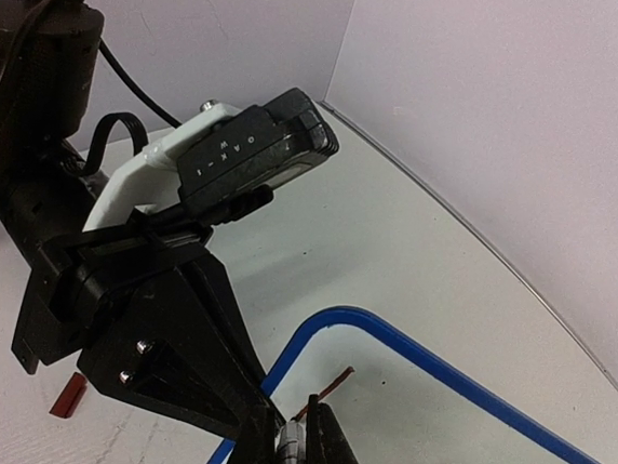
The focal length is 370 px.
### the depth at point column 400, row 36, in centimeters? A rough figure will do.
Roughly 53 centimeters.

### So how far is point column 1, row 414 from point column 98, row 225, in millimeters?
Just about 237 millimeters.

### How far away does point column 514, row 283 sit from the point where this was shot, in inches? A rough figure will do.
I'd estimate 18 inches.

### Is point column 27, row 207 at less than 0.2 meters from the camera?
Yes

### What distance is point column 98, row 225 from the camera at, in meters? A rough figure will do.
0.12 meters or so.

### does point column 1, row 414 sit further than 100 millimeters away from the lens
Yes

